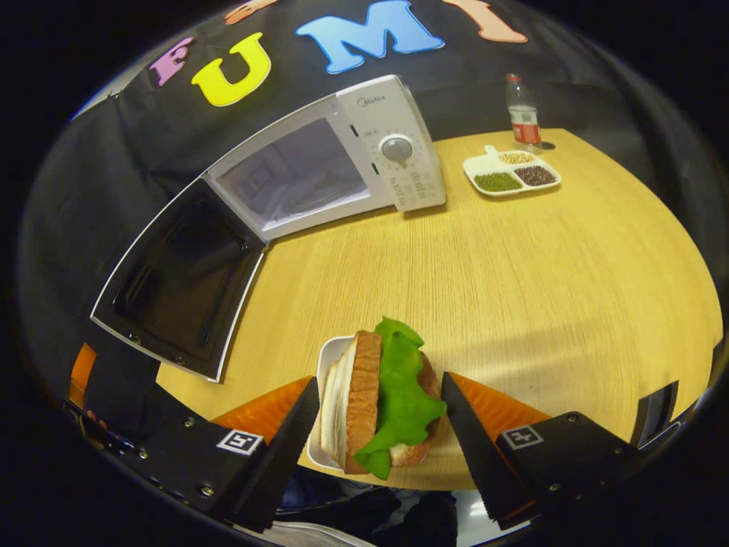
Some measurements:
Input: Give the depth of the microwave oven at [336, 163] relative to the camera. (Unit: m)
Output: 0.473 metres.
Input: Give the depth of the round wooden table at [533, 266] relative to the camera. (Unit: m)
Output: 0.237 metres.
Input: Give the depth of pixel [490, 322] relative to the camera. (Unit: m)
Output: 0.222 metres.
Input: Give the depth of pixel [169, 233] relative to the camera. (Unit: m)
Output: 0.293 metres.
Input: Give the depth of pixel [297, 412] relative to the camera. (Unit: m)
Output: 0.099 metres.
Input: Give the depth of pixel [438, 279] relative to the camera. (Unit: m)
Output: 0.286 metres.
